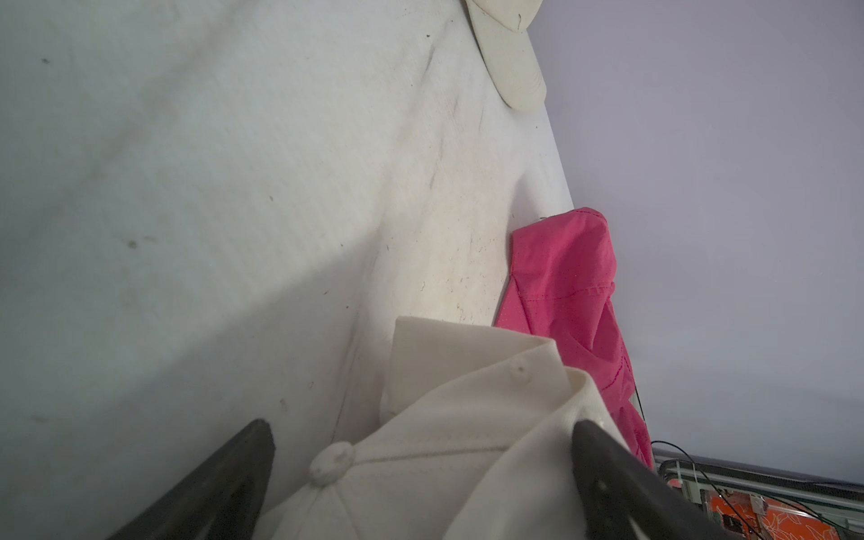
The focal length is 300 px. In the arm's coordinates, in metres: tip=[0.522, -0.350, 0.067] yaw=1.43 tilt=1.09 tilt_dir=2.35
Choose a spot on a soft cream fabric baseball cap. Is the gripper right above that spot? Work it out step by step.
Soft cream fabric baseball cap: at (502, 19)
Where the gripper would land: (425, 437)
Gap right in the picture ≈ 0.132 m
Gap up in the picture ≈ 0.325 m
Picture right, in the arm's axes = (cos(yaw), sin(yaw)) = (cos(1.43), sin(1.43)) = (0.140, 0.990)
Picture up, in the arm's axes = (-sin(yaw), cos(yaw)) = (-0.990, 0.140)
Move = gap right × picture right + gap up × picture up = 0.132 × (0.140, 0.990) + 0.325 × (-0.990, 0.140) = (-0.303, 0.176) m
Target = tip + move = (0.522, -0.350) + (-0.303, 0.176) = (0.219, -0.174) m
Length of the move = √((-0.303)² + 0.176²) = 0.350 m
Lined up (within 0.02 m)? 0.350 ≥ 0.02, so no
